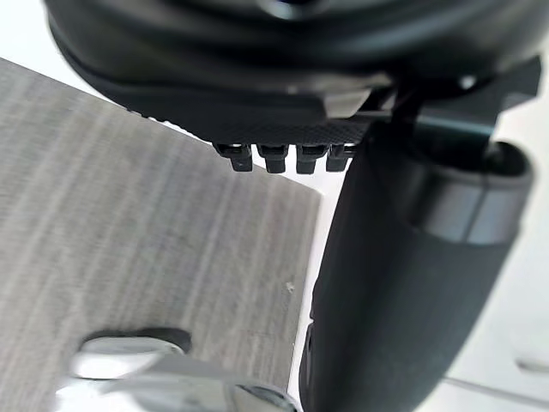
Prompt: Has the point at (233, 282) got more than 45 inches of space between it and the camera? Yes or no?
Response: no

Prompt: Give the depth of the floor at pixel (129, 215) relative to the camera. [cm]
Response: 54.4 centimetres

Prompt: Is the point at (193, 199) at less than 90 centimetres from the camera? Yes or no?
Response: yes

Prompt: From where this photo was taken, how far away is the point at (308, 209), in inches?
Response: 29.0 inches

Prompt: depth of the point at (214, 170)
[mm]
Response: 648 millimetres

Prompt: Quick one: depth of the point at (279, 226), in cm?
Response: 68.4 centimetres

